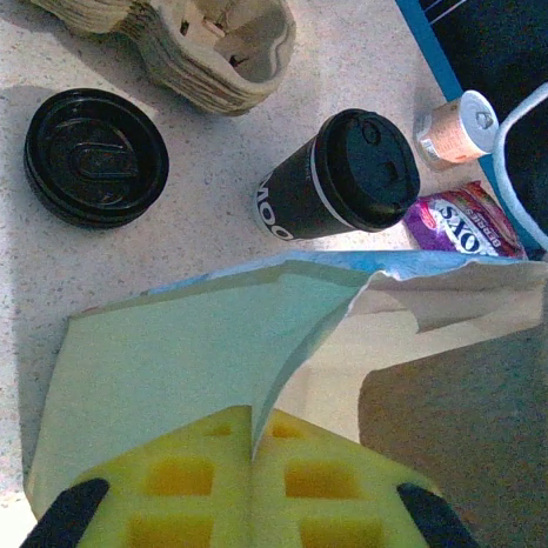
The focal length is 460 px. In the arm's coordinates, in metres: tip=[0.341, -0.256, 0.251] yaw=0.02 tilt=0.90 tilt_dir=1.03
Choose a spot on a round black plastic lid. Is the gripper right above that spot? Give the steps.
Round black plastic lid: at (95, 158)
Where the gripper would land: (49, 398)
Error right in the picture: about 0.011 m
Error up in the picture: about 0.155 m
Picture right, in the arm's axes = (cos(yaw), sin(yaw)) = (cos(0.02), sin(0.02)) = (1.000, 0.020)
Picture up, in the arm's axes = (-sin(yaw), cos(yaw)) = (-0.020, 1.000)
Move = error right * picture right + error up * picture up = 0.011 * (1.000, 0.020) + 0.155 * (-0.020, 1.000) = (0.008, 0.155) m
Target = tip + move = (0.341, -0.256) + (0.008, 0.155) = (0.349, -0.101) m
Distance to move = sqrt(0.008^2 + 0.155^2) = 0.155 m
Lined up (within 0.02 m)? 0.155 >= 0.02, so no
